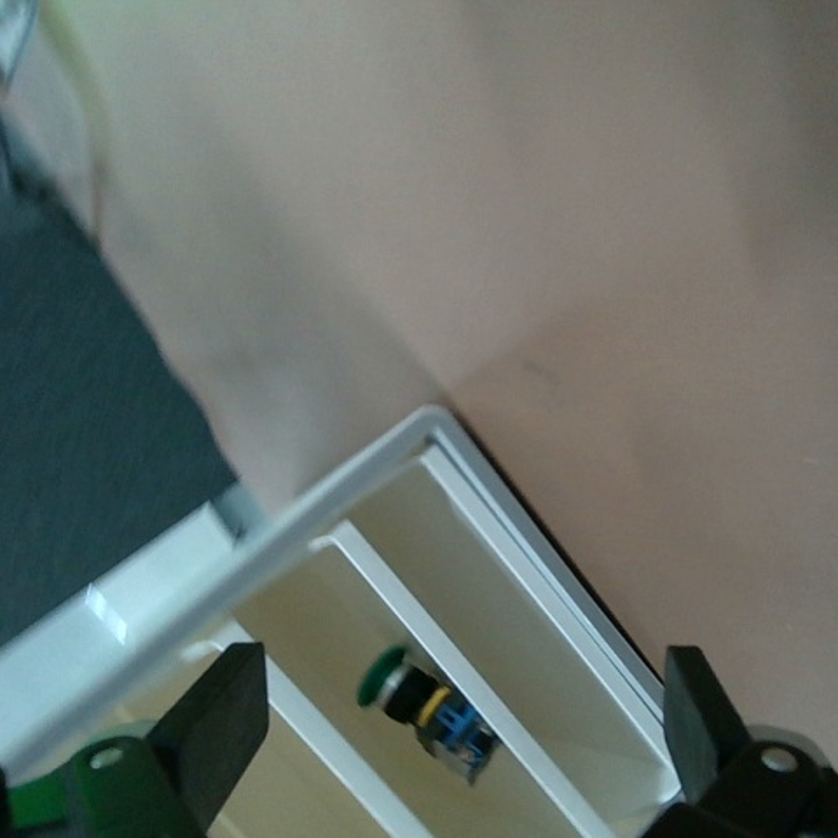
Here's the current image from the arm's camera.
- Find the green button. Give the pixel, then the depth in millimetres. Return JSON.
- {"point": [412, 693], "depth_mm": 351}
